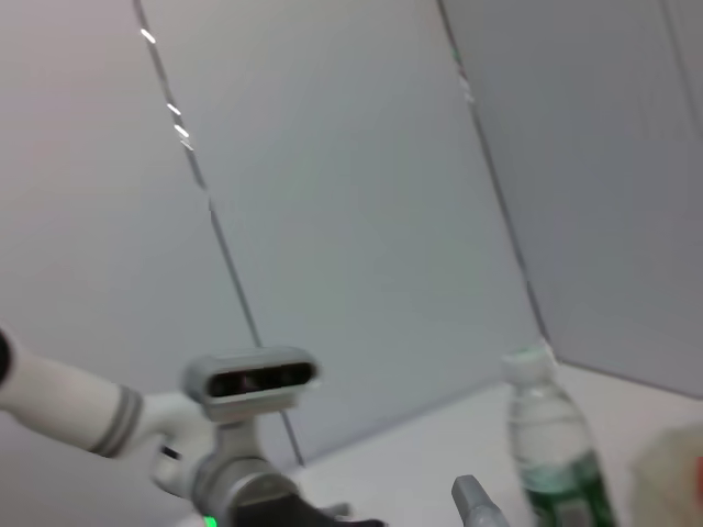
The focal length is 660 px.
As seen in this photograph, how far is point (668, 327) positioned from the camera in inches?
28.55

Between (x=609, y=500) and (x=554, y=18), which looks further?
(x=554, y=18)

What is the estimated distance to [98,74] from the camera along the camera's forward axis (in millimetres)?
832

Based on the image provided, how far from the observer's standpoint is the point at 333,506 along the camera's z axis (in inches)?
29.67

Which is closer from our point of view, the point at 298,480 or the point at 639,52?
the point at 639,52

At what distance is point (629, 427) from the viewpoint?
0.709 meters

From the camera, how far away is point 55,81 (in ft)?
2.688

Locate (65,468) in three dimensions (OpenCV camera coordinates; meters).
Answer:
(-0.361, 0.250, 0.827)

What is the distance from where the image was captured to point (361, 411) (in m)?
0.929

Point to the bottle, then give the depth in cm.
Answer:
(549, 450), 47.0 cm

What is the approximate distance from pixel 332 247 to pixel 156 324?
0.250 meters

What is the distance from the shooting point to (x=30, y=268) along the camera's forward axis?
81.3cm

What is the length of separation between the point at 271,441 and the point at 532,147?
1.700ft

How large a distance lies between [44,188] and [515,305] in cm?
65.8

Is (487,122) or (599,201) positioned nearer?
(599,201)

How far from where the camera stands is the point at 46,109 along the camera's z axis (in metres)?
0.817

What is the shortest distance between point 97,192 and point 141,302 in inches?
5.77

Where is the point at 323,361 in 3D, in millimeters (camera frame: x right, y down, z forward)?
(-49, 133, 912)
